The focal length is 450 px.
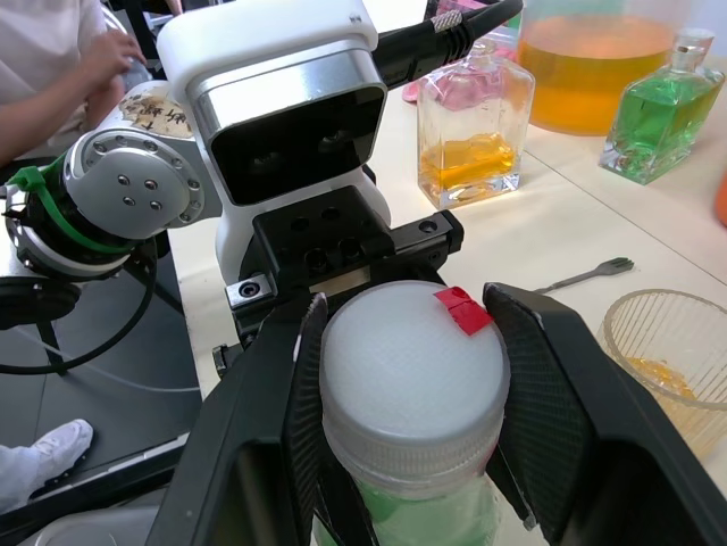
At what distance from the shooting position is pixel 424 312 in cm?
9.1

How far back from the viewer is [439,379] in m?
0.079

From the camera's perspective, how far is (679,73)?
0.408 meters

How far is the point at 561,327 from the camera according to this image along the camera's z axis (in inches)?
2.82

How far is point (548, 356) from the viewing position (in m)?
0.068

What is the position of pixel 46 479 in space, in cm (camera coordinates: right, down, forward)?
(-66.6, 44.1, 92.6)

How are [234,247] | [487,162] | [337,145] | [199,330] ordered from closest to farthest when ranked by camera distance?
[337,145]
[234,247]
[199,330]
[487,162]

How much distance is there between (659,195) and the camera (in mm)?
435

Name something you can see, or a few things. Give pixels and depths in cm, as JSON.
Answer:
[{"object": "white cap", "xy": [414, 363], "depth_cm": 8.2}]

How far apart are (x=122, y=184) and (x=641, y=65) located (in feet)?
1.698

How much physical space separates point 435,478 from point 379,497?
0.058 ft

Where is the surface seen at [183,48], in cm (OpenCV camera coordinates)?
(-3.6, -4.4, 8.8)

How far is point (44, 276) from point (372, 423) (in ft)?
0.822

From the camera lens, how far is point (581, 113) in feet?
1.650

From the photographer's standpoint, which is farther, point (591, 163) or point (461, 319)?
point (591, 163)

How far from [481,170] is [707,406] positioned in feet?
0.938

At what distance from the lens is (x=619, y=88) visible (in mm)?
478

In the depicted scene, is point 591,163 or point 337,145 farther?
point 591,163
